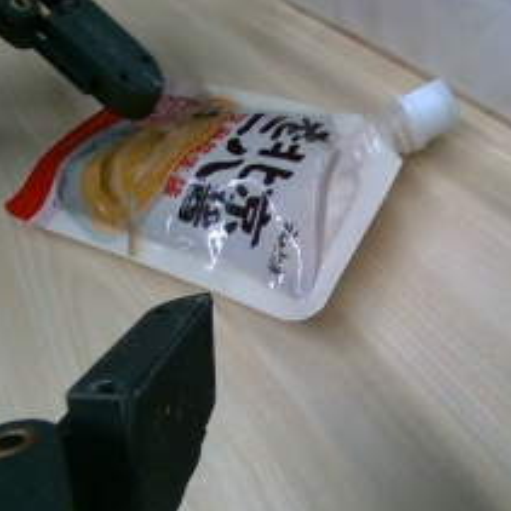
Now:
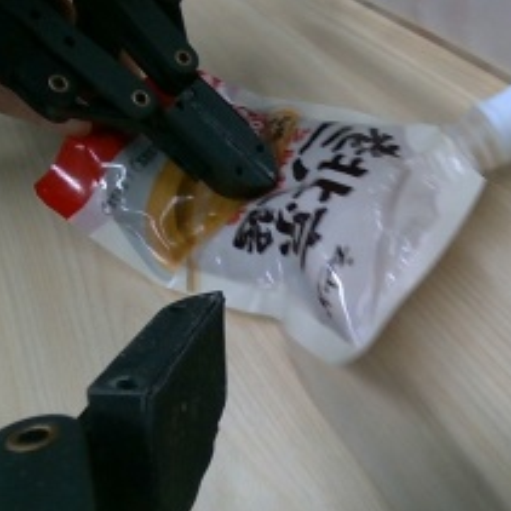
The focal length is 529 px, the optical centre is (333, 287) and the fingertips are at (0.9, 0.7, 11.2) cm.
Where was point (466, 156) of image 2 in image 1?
[386, 139]
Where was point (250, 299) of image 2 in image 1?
[200, 269]
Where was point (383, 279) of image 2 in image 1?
[322, 250]
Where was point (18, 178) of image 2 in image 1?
out of view
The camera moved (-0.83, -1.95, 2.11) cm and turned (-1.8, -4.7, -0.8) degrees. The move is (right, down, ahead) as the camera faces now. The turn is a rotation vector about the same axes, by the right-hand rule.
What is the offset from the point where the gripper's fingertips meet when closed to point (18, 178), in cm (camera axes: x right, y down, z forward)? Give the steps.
Same point in image 1: out of view, so can't triangulate
Depth by eye ≈ 25.1 cm
Right of the camera ≈ -15.1 cm
Down from the camera ≈ -5.3 cm
Offset = (right, down, depth) − fingertips = (-15.1, -5.3, 25.1) − (0.9, 0.7, 11.2) = (-16.0, -6.0, 13.9) cm
Between the fingers? no
